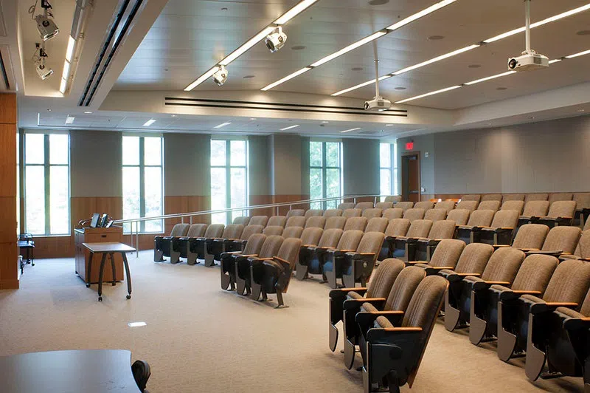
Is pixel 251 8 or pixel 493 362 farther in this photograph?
pixel 251 8

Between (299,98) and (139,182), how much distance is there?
244 inches

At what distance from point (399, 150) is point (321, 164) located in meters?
2.71

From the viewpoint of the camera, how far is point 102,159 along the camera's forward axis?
1680 centimetres

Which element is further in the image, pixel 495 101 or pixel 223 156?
pixel 223 156

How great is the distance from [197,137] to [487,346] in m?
13.7

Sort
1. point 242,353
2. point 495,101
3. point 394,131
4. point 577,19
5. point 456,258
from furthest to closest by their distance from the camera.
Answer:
point 394,131
point 495,101
point 577,19
point 456,258
point 242,353

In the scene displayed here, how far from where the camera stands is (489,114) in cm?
1509

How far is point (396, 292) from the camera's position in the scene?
484cm

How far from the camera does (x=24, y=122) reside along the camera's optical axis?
14.6 metres

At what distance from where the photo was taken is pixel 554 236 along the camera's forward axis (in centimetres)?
702

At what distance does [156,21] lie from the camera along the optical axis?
7652mm

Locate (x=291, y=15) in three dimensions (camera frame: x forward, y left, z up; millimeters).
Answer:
(7633, 44, 2422)

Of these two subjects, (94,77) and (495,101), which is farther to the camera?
(495,101)

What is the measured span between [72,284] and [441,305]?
26.2 ft

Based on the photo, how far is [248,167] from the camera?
61.6ft

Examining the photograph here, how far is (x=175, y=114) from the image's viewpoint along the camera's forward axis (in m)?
13.2

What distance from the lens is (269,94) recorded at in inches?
543

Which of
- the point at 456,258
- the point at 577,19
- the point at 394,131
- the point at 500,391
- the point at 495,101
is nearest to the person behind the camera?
the point at 500,391

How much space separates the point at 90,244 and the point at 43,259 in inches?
287

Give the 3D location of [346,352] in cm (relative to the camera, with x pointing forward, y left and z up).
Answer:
(490, -45, -134)

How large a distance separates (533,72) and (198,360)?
916 centimetres

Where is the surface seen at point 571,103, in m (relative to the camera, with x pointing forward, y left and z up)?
(12.80, -6.20, 2.08)
